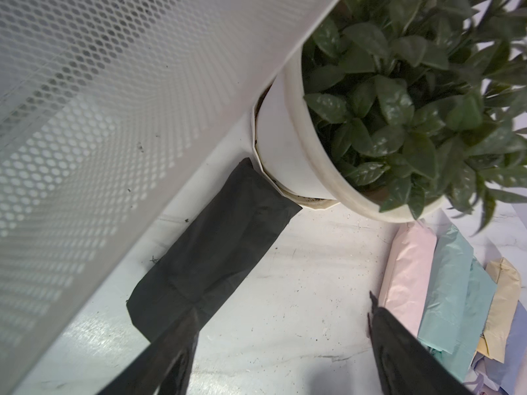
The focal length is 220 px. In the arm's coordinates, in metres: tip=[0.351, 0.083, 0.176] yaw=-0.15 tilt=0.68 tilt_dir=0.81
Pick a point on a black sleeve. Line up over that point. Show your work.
Black sleeve: at (214, 245)
Going straight down, the gripper lands at: (233, 262)
Gap right in the picture ≈ -0.019 m
Gap up in the picture ≈ 0.016 m
Picture right, in the arm's axes = (cos(yaw), sin(yaw)) = (cos(-0.15), sin(-0.15)) = (0.989, -0.149)
Picture up, in the arm's axes = (-sin(yaw), cos(yaw)) = (0.149, 0.989)
Move = gap right × picture right + gap up × picture up = -0.019 × (0.989, -0.149) + 0.016 × (0.149, 0.989) = (-0.016, 0.019) m
Goal = tip + move = (0.351, 0.083) + (-0.016, 0.019) = (0.335, 0.102) m
Distance to move = √((-0.016)² + 0.019²) = 0.025 m
Already lined up (within 0.02 m)? 0.025 ≥ 0.02, so no
